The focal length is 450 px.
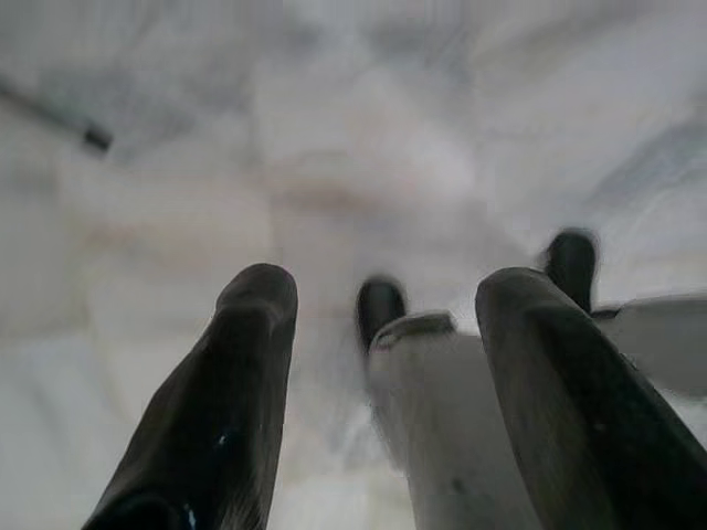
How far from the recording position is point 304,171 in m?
0.580

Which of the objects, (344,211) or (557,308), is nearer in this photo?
(557,308)

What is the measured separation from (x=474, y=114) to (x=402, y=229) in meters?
0.176

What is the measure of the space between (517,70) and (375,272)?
321 mm

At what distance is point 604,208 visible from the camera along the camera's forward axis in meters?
0.613

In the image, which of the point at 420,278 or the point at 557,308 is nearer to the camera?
the point at 557,308

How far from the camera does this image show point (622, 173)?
1.994 feet

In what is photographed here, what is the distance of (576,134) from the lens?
0.598 m

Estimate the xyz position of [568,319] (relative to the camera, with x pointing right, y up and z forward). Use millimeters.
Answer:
(34, -9, 74)

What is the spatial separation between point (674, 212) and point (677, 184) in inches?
1.48

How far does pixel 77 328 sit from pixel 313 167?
0.375 metres

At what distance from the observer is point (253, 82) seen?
0.565m

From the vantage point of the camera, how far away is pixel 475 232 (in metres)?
0.604

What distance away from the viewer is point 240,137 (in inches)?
22.52

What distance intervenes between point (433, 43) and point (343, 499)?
626mm

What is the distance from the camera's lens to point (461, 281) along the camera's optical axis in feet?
1.998

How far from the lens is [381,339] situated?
14.87 inches

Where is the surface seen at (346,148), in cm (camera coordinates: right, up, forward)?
(-1.5, 14.9, 58.1)

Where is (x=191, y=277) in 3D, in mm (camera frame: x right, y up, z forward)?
(-217, -17, 588)

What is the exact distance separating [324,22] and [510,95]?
0.256 meters

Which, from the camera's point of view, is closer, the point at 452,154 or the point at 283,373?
the point at 283,373
